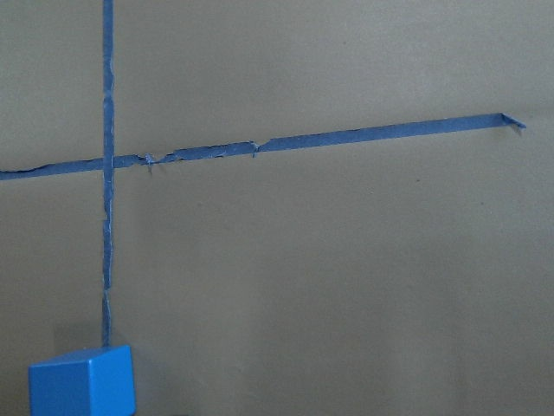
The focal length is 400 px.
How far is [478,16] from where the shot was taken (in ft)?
0.968

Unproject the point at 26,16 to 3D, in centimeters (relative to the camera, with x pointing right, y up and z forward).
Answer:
(-23.6, 17.9, 37.3)

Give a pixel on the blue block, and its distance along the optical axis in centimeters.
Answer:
(81, 380), 26.3 centimeters

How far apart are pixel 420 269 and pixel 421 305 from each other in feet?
0.080

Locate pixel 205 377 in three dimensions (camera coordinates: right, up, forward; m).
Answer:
(-0.054, -0.127, 0.299)

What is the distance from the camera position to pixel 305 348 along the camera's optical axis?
288mm

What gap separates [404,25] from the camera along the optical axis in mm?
304

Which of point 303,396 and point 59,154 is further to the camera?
point 59,154

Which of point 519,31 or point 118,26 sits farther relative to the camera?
point 118,26

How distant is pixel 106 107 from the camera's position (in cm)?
34.4

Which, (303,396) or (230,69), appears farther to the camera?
(230,69)

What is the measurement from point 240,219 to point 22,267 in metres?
0.195

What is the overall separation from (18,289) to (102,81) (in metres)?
0.191

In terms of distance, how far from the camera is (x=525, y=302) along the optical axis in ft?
0.871

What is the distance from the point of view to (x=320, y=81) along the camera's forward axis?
1.020 feet

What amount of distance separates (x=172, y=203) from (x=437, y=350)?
0.732ft

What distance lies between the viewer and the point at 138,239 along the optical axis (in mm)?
323

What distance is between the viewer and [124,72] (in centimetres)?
34.5
